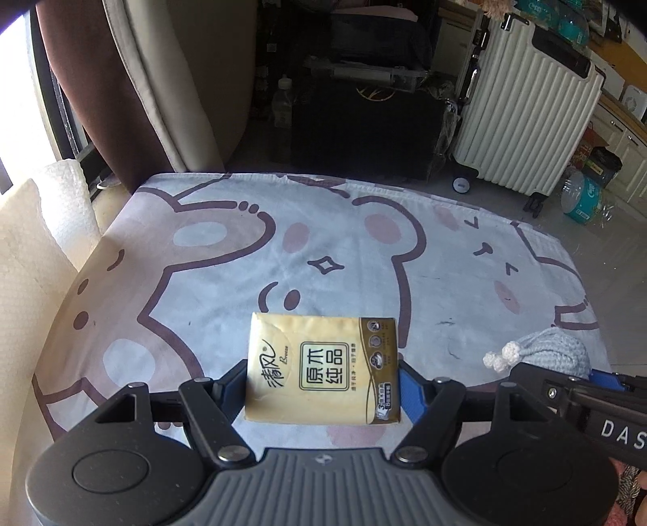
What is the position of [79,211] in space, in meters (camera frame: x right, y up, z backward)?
(-0.296, 0.103, -0.269)

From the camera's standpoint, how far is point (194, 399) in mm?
84

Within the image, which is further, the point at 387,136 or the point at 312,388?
the point at 387,136

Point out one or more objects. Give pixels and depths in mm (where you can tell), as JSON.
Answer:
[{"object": "cartoon bear cloth", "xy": [227, 259], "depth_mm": 310}, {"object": "white ribbed suitcase", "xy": [526, 113], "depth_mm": 518}, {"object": "curtain", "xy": [93, 93]}, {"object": "toy", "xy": [554, 352], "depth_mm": 136}, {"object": "dark box", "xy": [364, 134], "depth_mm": 604}, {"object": "yellow tissue pack", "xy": [320, 364], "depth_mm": 128}]

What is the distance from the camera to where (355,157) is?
646 mm

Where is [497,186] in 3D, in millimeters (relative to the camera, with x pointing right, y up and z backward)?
(536, 334, -771)

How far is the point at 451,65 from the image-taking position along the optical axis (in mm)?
796

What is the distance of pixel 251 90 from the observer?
24.53 inches

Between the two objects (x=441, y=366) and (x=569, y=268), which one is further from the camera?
(x=569, y=268)

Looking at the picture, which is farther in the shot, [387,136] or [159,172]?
[387,136]

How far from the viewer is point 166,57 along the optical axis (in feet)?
0.737

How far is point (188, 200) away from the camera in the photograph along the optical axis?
1.176ft

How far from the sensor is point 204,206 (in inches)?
13.98

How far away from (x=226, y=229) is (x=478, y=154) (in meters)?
0.677

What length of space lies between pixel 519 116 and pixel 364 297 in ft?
2.217

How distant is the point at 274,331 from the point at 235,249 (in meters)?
0.211

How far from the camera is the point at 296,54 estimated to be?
22.95 inches

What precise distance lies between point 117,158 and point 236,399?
41.9 centimetres
